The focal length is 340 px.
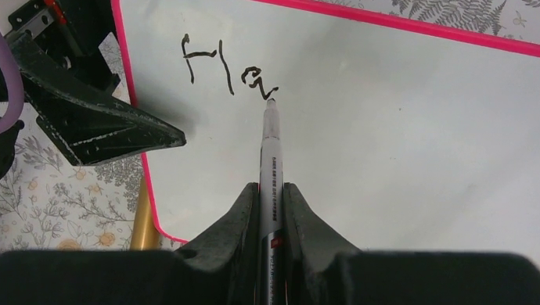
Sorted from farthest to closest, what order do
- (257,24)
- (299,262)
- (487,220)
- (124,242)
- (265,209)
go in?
(124,242) → (487,220) → (257,24) → (265,209) → (299,262)

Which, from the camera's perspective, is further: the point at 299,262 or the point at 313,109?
the point at 313,109

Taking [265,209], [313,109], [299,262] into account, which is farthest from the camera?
[313,109]

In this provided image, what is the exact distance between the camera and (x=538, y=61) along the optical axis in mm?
191

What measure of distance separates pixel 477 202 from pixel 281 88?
186 mm

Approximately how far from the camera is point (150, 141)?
25.5 centimetres

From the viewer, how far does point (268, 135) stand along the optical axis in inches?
6.16

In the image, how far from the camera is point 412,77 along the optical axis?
0.221 metres

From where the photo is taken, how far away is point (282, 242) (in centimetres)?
11.0

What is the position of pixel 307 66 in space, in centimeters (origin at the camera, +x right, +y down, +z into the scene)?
(2.6, -6.0, 23.5)

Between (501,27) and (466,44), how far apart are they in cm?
30.1

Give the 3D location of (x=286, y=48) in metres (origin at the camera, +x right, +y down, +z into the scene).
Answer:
(0.011, -0.069, 0.224)

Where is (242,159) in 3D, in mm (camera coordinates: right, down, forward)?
(-24, 7, 299)

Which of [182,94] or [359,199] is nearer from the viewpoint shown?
[182,94]

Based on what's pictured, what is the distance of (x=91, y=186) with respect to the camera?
44.9 cm

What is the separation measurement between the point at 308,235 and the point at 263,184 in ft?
0.171

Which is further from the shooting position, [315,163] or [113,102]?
[315,163]

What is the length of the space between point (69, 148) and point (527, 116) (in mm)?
313

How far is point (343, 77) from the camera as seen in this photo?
0.771 ft

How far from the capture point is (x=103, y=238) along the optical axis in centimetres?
44.3

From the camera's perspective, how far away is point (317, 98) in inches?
9.97

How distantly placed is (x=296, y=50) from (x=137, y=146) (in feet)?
0.454

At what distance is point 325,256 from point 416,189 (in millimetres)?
240
